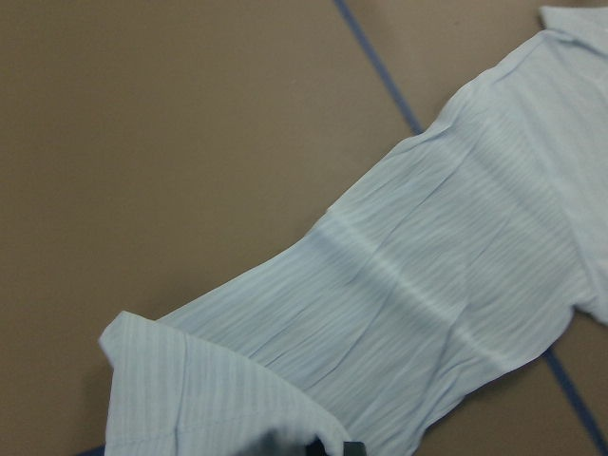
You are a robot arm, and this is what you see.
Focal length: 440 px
[request] distance from camera to the point at x=482, y=327?
[A] 15.8 centimetres
[B] 27.5 centimetres
[reply] B
[request] In this image, is the point at x=138, y=77 over 45 centimetres away from the camera?
[A] No
[B] Yes
[reply] A
[request] Estimate the camera's range to the point at x=466, y=353.
[A] 38.6 centimetres
[B] 26.4 centimetres
[reply] B
[request] How far off is the point at x=458, y=288 from whoever took this picture?
[A] 28.7 centimetres
[B] 8.4 centimetres
[C] 15.5 centimetres
[reply] A
[request] What's the z-distance of the point at x=23, y=441 from the camera?
[A] 7.9 centimetres
[B] 32.2 centimetres
[C] 12.6 centimetres
[D] 20.1 centimetres
[reply] D
[request] Along the viewing direction, how far away is the point at x=570, y=202?
[A] 56.7 centimetres
[B] 92.8 centimetres
[C] 152.0 centimetres
[D] 34.6 centimetres
[reply] D
